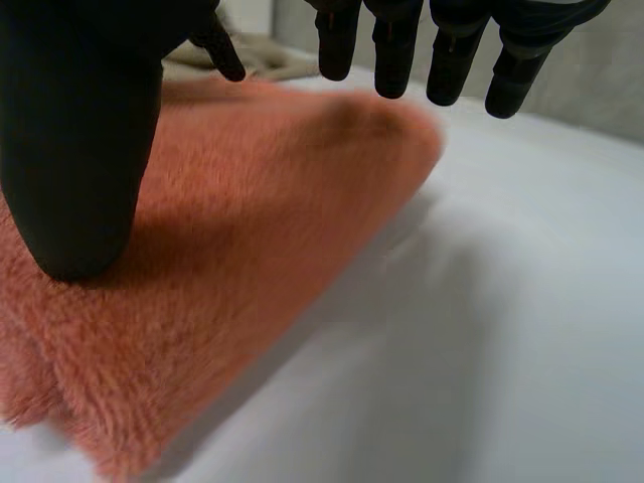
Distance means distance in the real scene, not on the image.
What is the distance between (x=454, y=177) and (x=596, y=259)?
0.110 meters

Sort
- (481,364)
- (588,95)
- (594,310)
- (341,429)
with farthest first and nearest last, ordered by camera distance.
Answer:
1. (588,95)
2. (594,310)
3. (481,364)
4. (341,429)

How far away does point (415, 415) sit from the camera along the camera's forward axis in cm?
12.9

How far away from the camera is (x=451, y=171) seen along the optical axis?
0.308 metres

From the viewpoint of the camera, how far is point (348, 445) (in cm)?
11.9

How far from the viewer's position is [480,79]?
0.597m

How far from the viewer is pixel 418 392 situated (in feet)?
0.447

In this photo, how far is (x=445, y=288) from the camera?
0.602 ft

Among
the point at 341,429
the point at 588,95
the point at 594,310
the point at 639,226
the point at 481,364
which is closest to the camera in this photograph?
the point at 341,429

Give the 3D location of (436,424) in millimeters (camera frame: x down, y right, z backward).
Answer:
(60, 38, -128)

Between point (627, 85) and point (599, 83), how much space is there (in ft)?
0.097

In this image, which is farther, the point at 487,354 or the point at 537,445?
the point at 487,354

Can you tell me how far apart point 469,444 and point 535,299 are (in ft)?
0.291

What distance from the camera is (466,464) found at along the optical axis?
0.391 ft

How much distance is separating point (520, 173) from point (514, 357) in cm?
22.1

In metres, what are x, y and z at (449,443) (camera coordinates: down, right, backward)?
(0.065, 0.041, -0.124)

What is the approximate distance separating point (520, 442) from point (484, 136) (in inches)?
13.82

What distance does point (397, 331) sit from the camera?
0.522ft

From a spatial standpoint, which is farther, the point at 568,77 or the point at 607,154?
the point at 568,77

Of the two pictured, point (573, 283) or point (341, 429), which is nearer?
point (341, 429)

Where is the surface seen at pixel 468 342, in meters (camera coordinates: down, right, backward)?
(0.042, 0.060, -0.157)

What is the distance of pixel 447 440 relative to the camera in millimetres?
125

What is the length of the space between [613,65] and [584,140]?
0.108 meters
